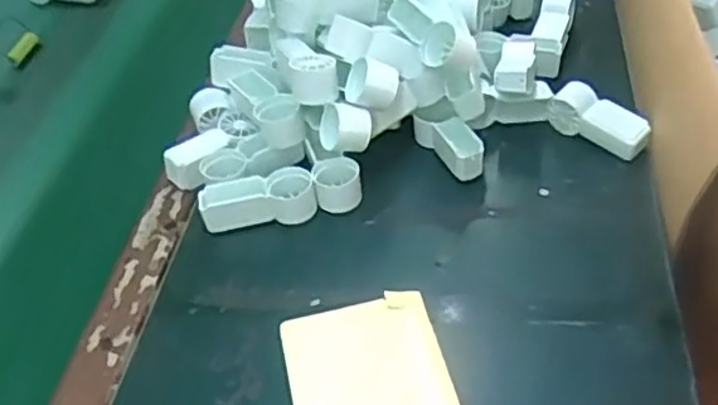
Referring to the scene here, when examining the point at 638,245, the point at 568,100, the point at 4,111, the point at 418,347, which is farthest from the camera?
the point at 4,111

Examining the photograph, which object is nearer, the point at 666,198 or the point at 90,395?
the point at 90,395

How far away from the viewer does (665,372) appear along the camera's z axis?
18.99 inches

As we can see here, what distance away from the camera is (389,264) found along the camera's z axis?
0.58m

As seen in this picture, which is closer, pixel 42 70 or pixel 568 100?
pixel 568 100

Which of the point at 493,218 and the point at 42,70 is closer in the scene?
the point at 493,218

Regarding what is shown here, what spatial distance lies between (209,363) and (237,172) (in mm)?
184

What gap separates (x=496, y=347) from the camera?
0.52 m

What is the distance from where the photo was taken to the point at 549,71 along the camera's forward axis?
0.73 meters

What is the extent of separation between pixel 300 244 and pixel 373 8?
0.23 meters

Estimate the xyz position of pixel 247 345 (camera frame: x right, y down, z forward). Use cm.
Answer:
(-7.9, 10.4, 54.2)

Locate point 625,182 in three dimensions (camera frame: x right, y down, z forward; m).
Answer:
(0.235, -0.018, 0.630)

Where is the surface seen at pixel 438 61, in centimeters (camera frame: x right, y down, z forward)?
(7.3, -12.4, 65.6)

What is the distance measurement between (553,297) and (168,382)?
28.6cm

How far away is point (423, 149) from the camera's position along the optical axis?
67.4 cm

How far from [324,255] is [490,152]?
7.58 inches

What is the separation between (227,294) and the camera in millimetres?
582

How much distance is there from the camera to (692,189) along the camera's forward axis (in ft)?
1.91

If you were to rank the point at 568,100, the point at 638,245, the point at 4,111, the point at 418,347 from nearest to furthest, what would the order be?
the point at 418,347 < the point at 638,245 < the point at 568,100 < the point at 4,111

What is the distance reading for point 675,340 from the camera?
50.3 centimetres

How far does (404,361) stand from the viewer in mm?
504

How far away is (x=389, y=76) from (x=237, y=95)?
150mm

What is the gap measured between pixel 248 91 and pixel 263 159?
7.0cm
